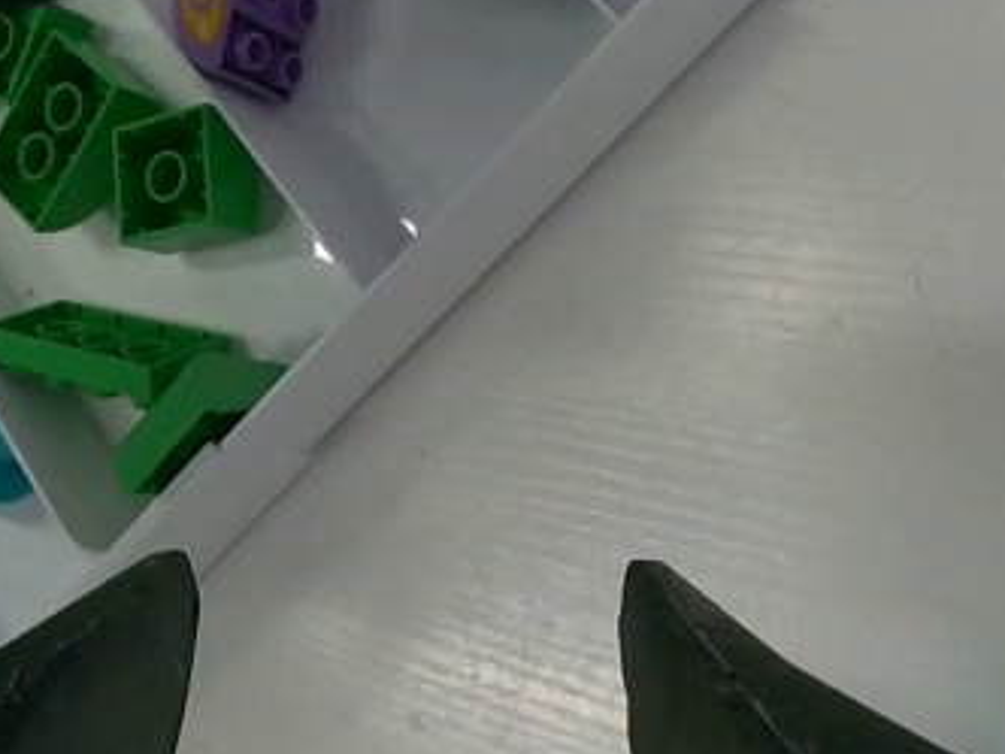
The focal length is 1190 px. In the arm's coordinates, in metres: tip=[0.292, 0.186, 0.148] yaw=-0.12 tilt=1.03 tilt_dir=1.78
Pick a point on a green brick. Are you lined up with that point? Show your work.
Green brick: pixel (222, 386)
Going straight down, the gripper lands at: (717, 558)
Error right in the image: about -0.105 m
Error up in the image: about 0.040 m
Image right, in the arm's axes = (cos(yaw), sin(yaw)) = (cos(-0.12), sin(-0.12)) = (0.993, -0.120)
Image up, in the arm's axes = (-sin(yaw), cos(yaw)) = (0.120, 0.993)
Move = error right * image right + error up * image up = -0.105 * (0.993, -0.120) + 0.040 * (0.120, 0.993) = (-0.099, 0.052) m
New position = tip + move = (0.292, 0.186) + (-0.099, 0.052) = (0.193, 0.238) m
Length of the move = sqrt((-0.099)^2 + 0.052^2) = 0.112 m
Lined up (within 0.02 m)? 0.112 >= 0.02, so no
